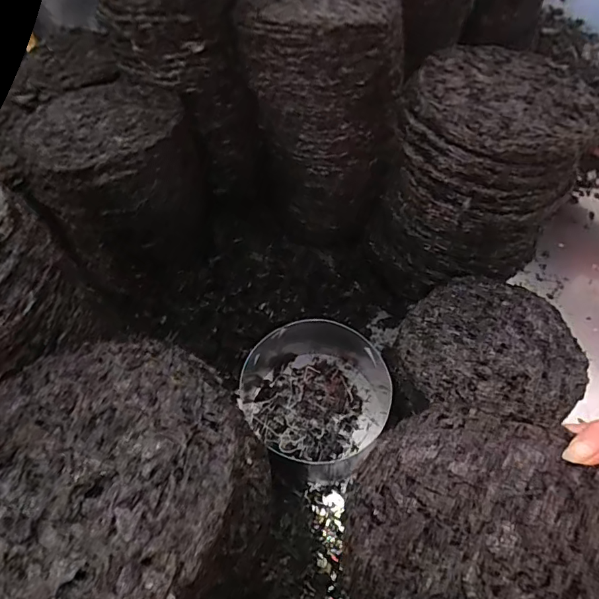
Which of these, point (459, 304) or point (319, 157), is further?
point (319, 157)

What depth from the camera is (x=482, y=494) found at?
31.5cm

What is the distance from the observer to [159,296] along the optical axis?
0.71 metres

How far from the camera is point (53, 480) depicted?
0.32 m

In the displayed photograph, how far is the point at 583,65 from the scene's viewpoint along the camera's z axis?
1173 mm

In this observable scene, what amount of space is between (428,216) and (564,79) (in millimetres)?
220

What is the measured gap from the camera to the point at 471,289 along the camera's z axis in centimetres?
58.5

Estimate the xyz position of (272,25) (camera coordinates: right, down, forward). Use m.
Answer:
(-0.029, -0.286, 0.489)

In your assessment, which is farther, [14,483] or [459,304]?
[459,304]

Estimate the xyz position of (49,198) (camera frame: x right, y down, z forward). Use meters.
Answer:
(-0.305, -0.124, 0.571)

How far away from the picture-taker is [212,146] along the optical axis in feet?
2.36

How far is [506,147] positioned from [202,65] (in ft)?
1.33

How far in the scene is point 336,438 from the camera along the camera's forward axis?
0.60m

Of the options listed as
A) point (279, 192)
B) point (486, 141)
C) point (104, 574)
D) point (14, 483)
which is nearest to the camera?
point (104, 574)

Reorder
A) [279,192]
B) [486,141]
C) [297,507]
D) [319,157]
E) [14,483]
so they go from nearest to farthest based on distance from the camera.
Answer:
[14,483] < [486,141] < [297,507] < [319,157] < [279,192]

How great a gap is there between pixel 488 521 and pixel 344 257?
20.62 inches

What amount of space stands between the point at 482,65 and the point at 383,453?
1.508 ft

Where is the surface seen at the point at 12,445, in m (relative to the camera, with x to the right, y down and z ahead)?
(-0.202, 0.103, 0.331)

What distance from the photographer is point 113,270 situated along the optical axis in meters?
0.69

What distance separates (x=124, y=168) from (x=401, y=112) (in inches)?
12.48

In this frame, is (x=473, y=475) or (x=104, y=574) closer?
(x=104, y=574)

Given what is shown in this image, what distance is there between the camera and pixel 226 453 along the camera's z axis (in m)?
0.32

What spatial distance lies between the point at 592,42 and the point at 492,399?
1292 millimetres
